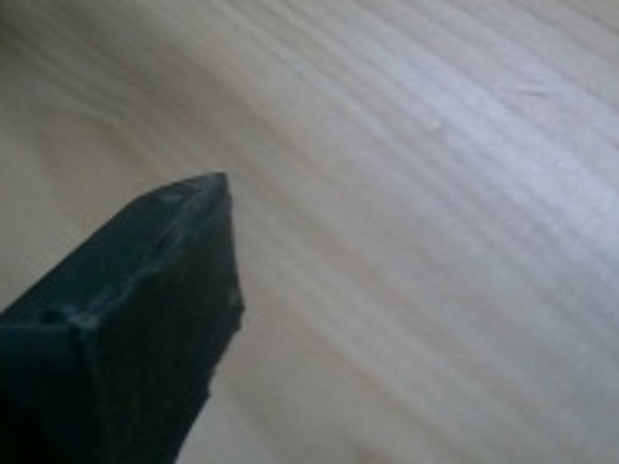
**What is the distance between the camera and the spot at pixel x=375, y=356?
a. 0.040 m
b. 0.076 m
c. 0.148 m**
c

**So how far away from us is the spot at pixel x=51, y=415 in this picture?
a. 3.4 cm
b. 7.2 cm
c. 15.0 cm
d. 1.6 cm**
b

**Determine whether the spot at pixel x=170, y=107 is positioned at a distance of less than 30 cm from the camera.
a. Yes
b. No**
a

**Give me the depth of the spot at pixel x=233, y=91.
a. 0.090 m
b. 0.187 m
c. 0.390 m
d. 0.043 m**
b

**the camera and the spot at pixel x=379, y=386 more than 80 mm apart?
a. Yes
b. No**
a

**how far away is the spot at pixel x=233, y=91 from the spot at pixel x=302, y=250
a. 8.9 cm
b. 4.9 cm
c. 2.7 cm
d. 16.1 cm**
b

